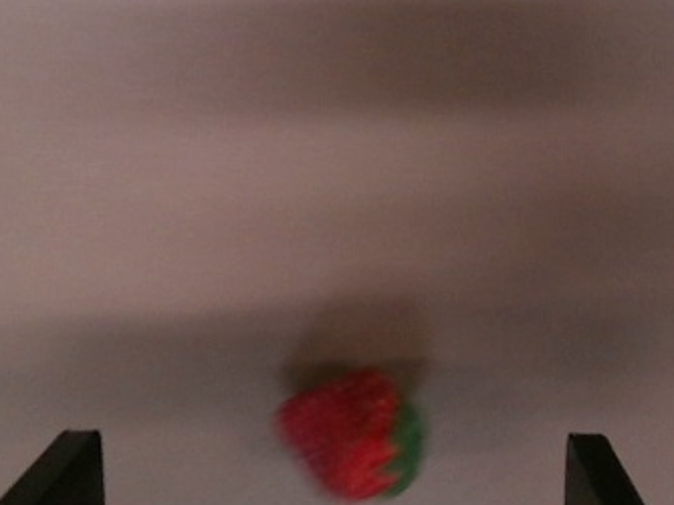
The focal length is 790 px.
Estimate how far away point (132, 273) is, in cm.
20.0
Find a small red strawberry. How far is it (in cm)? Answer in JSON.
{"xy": [354, 429], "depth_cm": 19.3}
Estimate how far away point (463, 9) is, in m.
0.179
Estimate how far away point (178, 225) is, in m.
0.196
